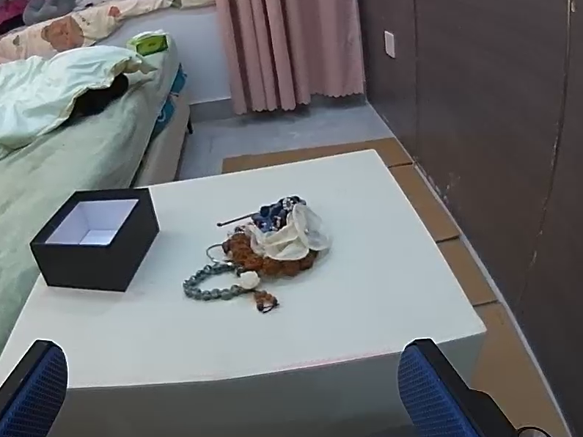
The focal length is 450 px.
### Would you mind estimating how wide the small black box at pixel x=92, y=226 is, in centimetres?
about 13.8 centimetres

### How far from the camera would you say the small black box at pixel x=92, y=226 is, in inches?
about 21.6 inches

